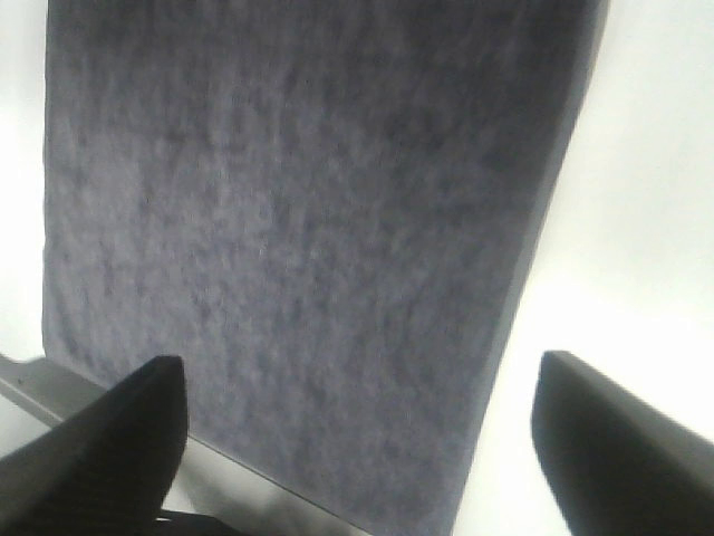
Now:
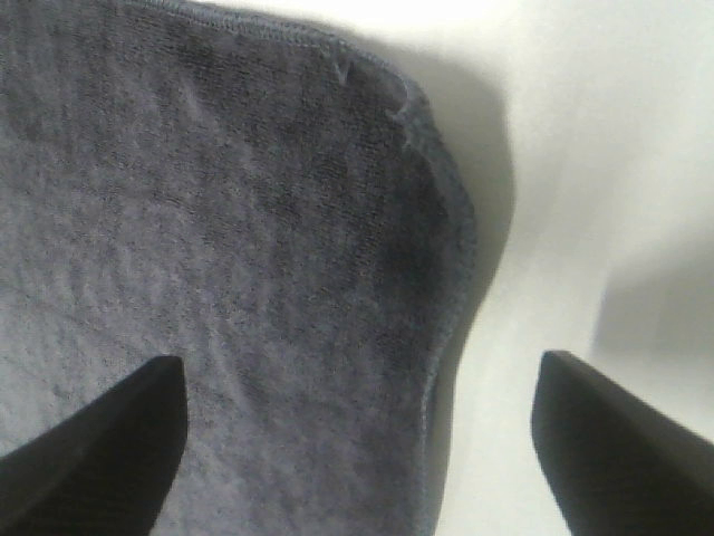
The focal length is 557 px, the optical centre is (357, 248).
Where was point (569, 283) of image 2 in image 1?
out of view
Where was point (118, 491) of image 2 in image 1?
on the gripper
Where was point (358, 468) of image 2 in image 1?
[503, 72]
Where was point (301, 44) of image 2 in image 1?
out of view
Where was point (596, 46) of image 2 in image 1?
out of view
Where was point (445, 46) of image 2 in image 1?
out of view
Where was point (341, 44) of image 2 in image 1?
out of view
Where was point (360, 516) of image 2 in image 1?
[499, 121]
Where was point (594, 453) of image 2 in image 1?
on the gripper
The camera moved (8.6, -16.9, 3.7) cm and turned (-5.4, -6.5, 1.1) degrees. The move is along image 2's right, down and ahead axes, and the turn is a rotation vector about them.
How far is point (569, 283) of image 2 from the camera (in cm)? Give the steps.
Same point in image 1: out of view, so can't triangulate
Depth by eye ≈ 13.5 cm
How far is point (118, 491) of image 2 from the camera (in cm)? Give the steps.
Same point in image 1: it moves with the camera, so can't triangulate
Depth by eye ≈ 9.2 cm
